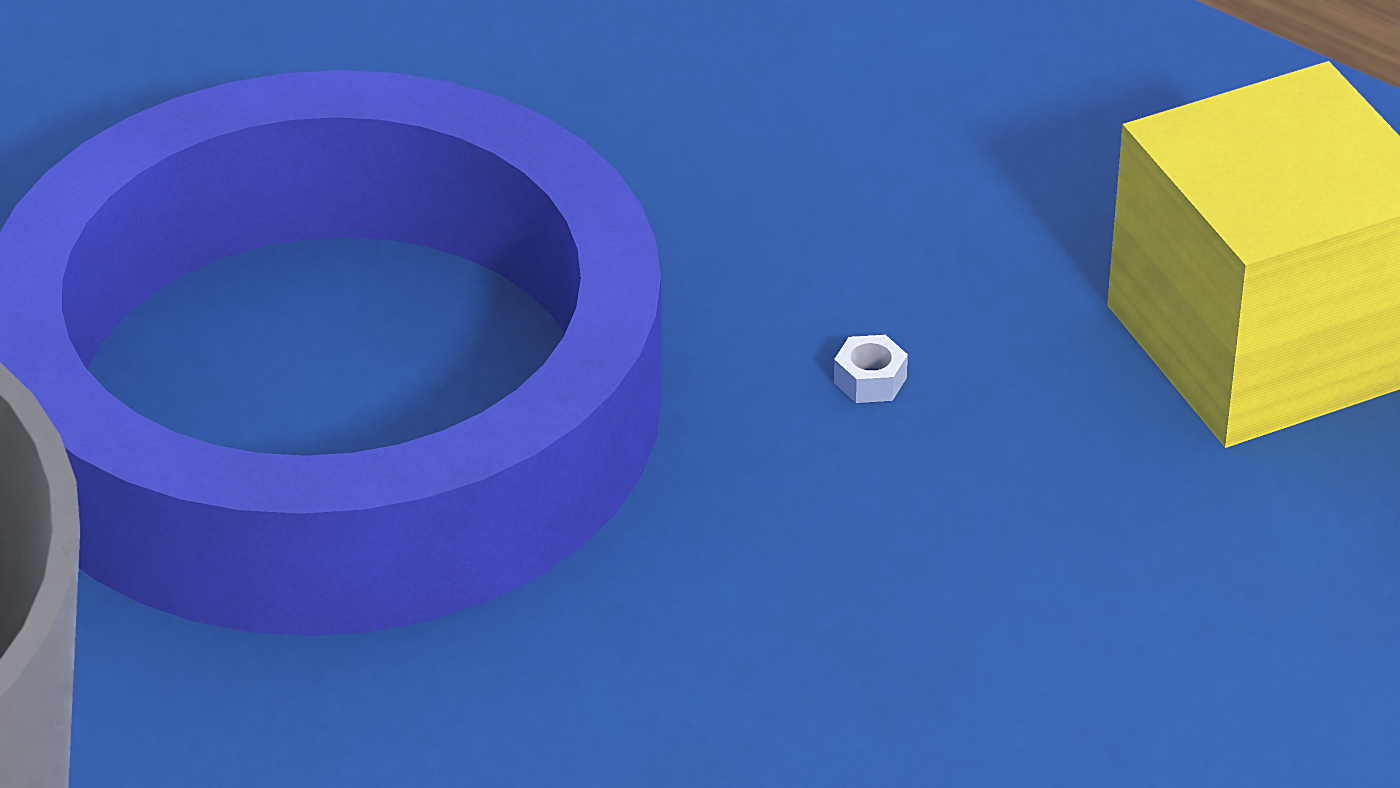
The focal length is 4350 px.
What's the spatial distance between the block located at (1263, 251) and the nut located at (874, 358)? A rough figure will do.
66 mm

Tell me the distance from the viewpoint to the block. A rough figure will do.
625 mm

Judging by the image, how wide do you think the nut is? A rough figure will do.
11 mm

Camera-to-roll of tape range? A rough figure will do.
602 mm

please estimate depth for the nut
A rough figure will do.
658 mm

